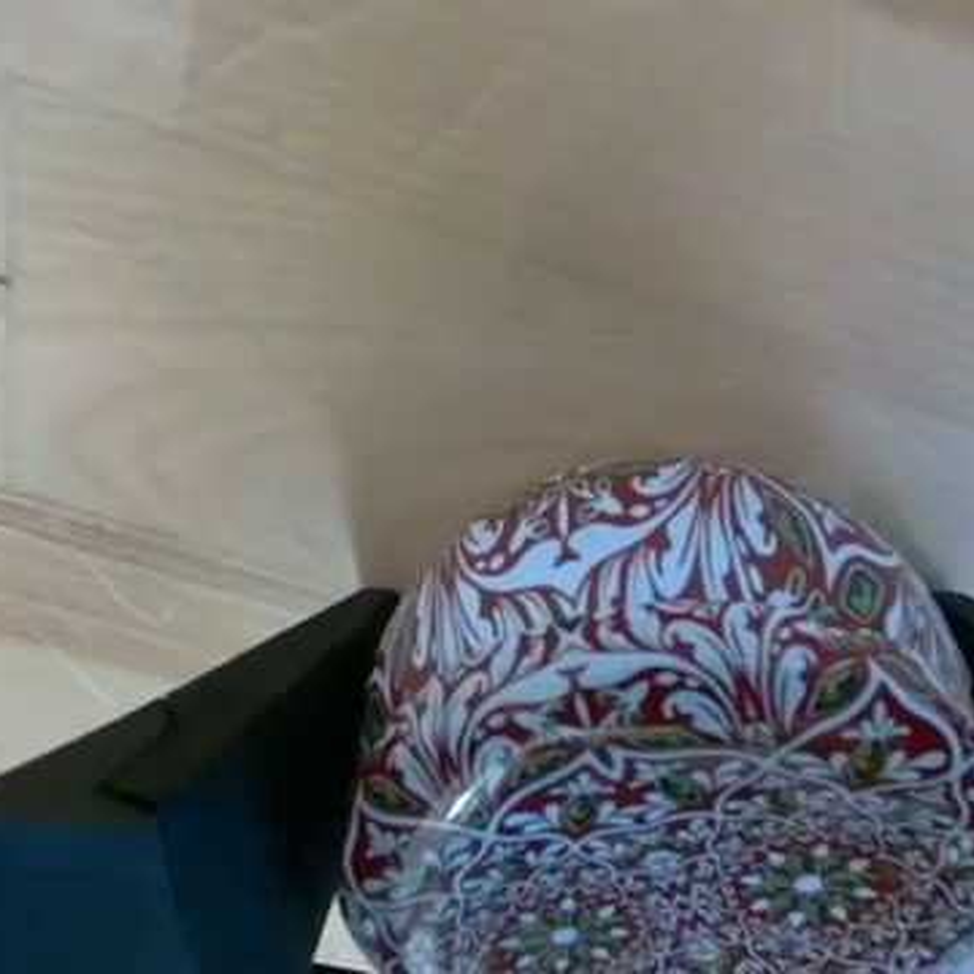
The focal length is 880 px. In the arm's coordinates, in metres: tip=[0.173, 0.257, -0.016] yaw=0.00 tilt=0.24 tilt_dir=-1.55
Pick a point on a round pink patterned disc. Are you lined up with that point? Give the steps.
Round pink patterned disc: at (688, 775)
Going straight down, the gripper lands at: (670, 629)
Gap right in the picture ≈ -0.002 m
Gap up in the picture ≈ 0.016 m (measured parallel to the ground, though from here the point appears below the landing spot)
Picture right, in the arm's axes = (cos(yaw), sin(yaw)) = (cos(0.00), sin(0.00)) = (1.000, 0.000)
Picture up, in the arm's axes = (-sin(yaw), cos(yaw)) = (0.000, 1.000)
Move = gap right * picture right + gap up * picture up = -0.002 * (1.000, 0.000) + 0.016 * (0.000, 1.000) = (-0.002, 0.016) m
Target = tip + move = (0.173, 0.257) + (-0.002, 0.016) = (0.171, 0.273) m
Distance to move = sqrt((-0.002)^2 + 0.016^2) = 0.016 m
Lined up (within 0.02 m)? 0.016 < 0.02, so yes
